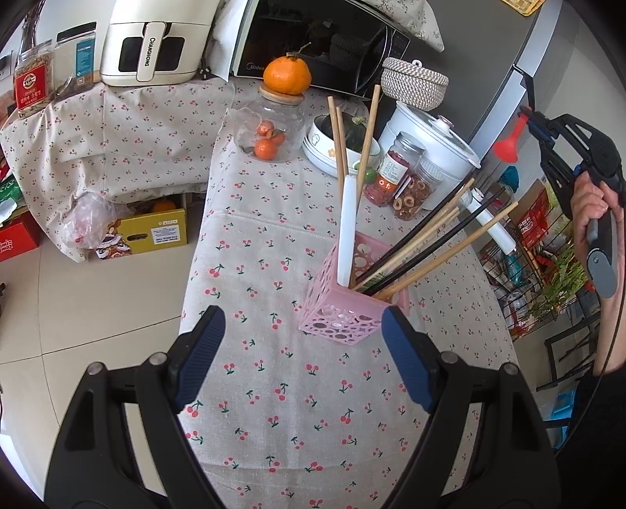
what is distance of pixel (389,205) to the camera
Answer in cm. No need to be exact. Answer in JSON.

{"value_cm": 47}

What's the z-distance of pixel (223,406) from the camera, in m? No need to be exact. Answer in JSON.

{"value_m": 0.18}

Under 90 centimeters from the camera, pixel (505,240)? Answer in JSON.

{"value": true}

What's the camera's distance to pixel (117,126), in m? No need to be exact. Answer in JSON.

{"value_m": 0.33}

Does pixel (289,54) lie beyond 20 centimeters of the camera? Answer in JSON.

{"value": true}

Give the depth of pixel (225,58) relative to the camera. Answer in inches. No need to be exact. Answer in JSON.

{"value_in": 15}

